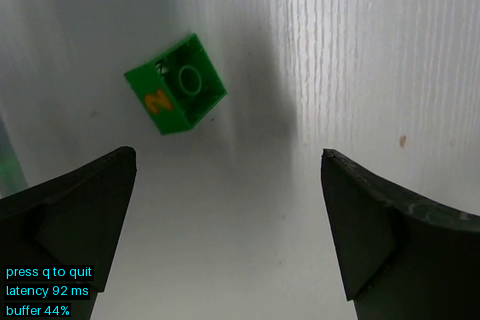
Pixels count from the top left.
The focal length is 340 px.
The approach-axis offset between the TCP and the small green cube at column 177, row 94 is 14 millimeters.
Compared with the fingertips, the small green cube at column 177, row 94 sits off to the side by 20 millimeters to the left.
